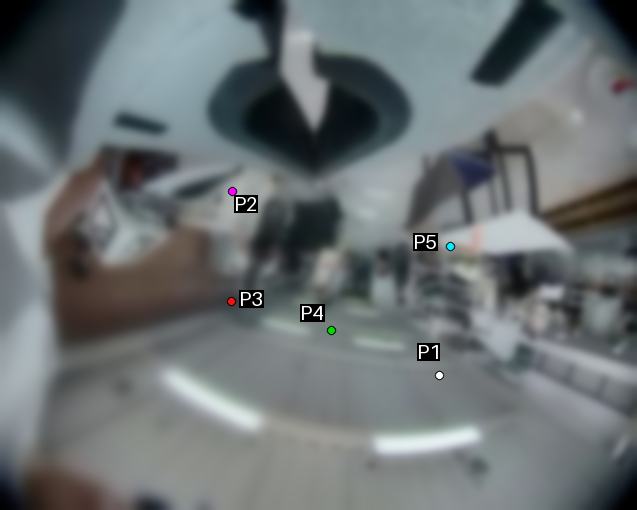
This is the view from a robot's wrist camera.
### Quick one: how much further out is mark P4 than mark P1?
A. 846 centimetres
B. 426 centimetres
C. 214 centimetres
C. 214 centimetres

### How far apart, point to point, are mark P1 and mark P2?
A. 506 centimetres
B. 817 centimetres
A. 506 centimetres

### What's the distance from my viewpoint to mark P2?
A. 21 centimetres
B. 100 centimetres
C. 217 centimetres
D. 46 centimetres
C. 217 centimetres

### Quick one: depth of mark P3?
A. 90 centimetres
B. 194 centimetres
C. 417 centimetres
C. 417 centimetres

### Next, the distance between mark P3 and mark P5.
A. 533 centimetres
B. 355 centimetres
A. 533 centimetres

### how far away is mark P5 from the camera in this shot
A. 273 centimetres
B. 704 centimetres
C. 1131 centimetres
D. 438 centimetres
A. 273 centimetres

